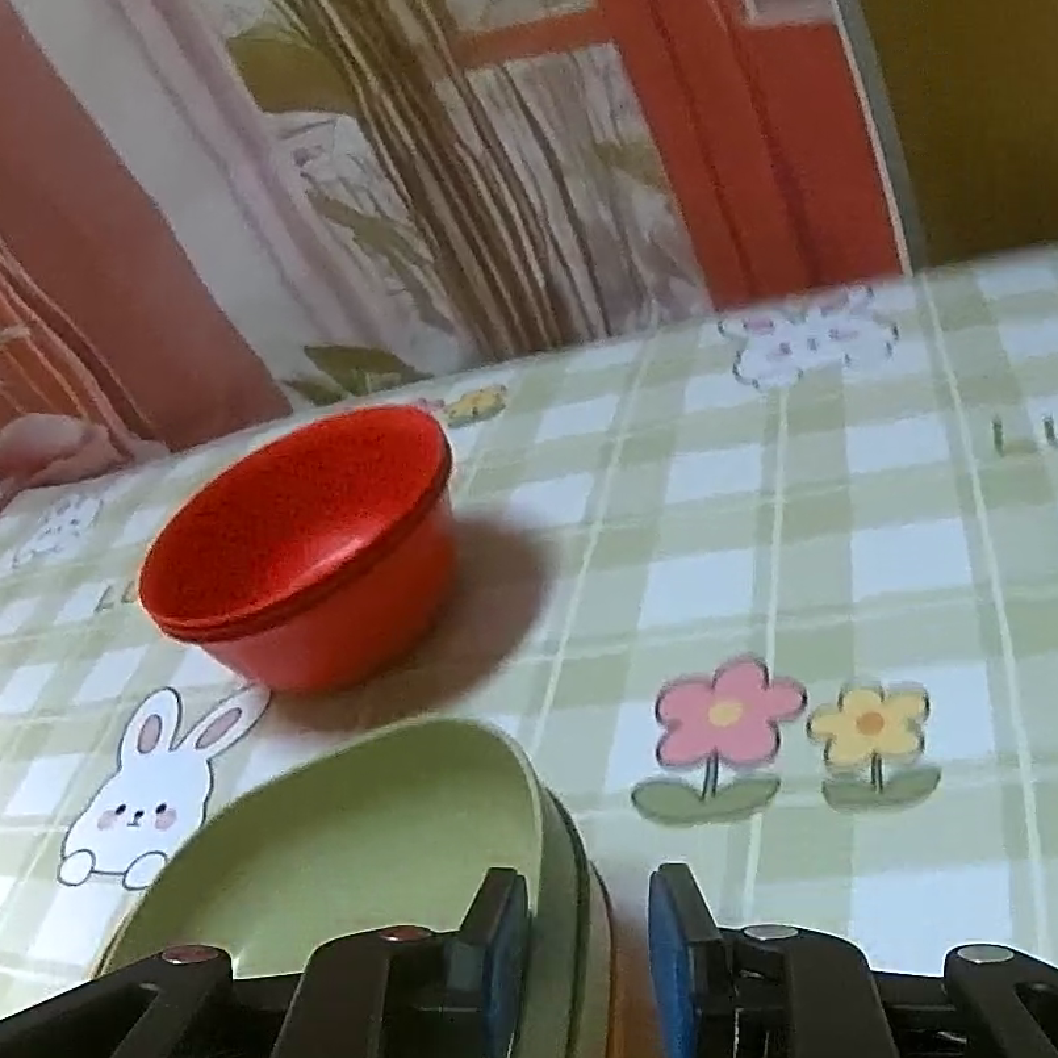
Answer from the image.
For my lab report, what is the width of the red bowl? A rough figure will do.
~97 mm
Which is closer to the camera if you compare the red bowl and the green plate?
the green plate
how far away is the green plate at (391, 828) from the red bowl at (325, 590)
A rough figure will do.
~98 mm
